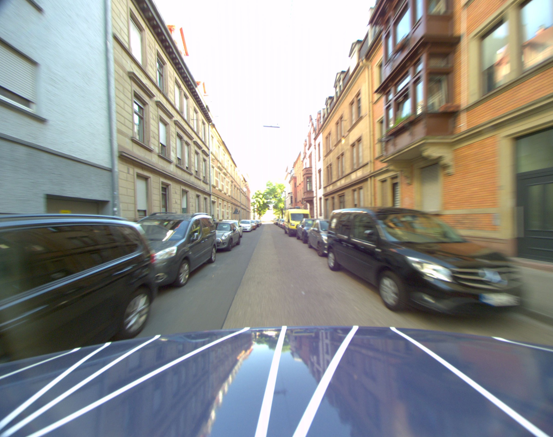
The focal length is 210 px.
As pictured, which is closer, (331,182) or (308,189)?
(331,182)

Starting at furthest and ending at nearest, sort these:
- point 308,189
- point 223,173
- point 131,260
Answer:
point 308,189 > point 223,173 > point 131,260

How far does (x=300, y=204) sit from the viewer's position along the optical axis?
1647 inches

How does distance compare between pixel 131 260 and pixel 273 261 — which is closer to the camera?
pixel 131 260

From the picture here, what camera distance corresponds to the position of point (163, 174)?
37.3ft

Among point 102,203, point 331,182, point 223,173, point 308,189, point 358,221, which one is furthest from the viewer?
point 308,189

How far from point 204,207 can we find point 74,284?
708 inches

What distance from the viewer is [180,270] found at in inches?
195

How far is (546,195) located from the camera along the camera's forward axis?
5555 millimetres

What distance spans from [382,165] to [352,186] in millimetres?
6296

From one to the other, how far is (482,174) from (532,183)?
113 centimetres

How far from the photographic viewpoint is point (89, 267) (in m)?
2.36

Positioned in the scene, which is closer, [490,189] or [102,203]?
[490,189]

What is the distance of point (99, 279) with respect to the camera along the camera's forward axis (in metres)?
2.39

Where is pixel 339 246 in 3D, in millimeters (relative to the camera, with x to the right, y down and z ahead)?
(1669, 742, 5519)

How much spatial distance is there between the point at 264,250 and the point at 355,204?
850 centimetres

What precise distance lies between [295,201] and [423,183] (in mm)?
36844

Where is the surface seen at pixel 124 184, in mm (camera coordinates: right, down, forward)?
(-5990, -1328, 8613)

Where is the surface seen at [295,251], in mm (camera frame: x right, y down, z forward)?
(941, 1640, 10272)

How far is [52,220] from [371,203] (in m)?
13.9

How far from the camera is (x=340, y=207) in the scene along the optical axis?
1912 cm

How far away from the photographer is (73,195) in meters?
6.40

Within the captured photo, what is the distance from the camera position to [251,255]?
383 inches
